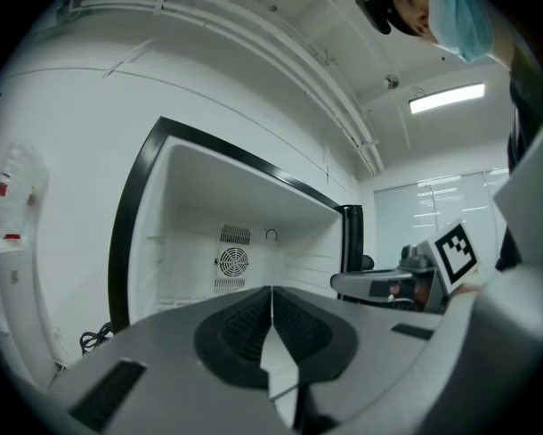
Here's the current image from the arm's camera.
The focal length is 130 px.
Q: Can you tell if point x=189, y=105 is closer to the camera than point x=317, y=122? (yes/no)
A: yes
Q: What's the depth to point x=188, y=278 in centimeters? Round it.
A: about 27 centimeters
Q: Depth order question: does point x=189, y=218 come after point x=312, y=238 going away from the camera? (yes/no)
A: no
